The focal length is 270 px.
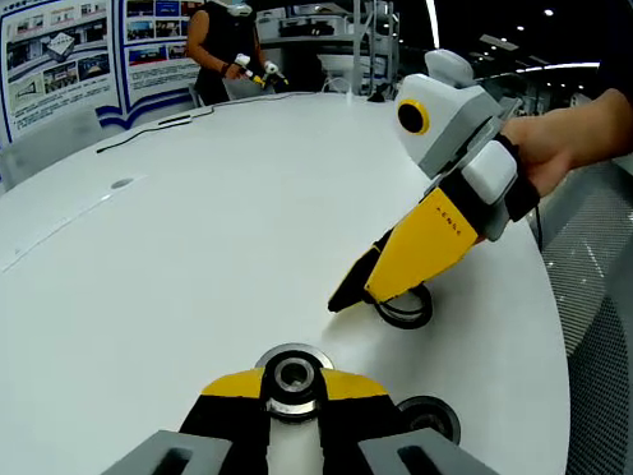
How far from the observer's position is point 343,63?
3.03 metres

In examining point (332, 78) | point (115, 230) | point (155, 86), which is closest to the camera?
point (115, 230)

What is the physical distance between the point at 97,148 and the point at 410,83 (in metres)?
0.88

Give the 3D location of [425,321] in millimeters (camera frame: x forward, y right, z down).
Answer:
(171, 77, 57)

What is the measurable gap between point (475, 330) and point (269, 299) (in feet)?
0.50

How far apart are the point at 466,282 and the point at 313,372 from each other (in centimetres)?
15.6

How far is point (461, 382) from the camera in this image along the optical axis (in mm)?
131

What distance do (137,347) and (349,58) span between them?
378.6 cm

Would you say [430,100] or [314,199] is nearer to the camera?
[430,100]

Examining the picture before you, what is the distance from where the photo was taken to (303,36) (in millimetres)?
1909

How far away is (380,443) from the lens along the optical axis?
0.05 metres

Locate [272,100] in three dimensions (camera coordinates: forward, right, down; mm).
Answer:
(1118, -189, -631)

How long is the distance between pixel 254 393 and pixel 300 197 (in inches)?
9.96

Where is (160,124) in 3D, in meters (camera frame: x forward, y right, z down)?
(0.741, -0.513, -0.386)

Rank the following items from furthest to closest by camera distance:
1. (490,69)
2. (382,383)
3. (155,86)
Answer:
(490,69) → (155,86) → (382,383)

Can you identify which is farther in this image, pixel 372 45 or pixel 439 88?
pixel 372 45

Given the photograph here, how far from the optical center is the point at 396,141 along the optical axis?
0.56m

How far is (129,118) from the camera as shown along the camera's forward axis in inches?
65.91

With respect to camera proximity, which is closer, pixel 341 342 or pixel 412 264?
pixel 412 264

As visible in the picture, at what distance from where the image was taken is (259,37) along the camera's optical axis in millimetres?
2149

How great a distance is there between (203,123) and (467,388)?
0.85 meters

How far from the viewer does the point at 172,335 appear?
0.15 metres

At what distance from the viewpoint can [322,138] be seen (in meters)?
0.53
